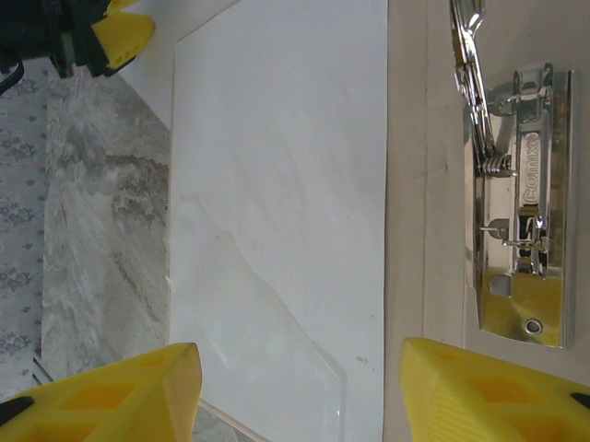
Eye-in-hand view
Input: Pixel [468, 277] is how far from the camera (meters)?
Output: It's 0.149 m away.
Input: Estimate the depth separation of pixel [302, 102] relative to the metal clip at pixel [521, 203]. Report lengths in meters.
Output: 0.084 m.
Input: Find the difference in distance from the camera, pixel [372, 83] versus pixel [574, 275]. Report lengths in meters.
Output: The gap is 0.056 m.
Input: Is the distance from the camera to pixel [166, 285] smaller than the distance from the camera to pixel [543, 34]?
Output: no
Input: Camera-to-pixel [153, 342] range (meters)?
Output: I'd say 0.345 m.
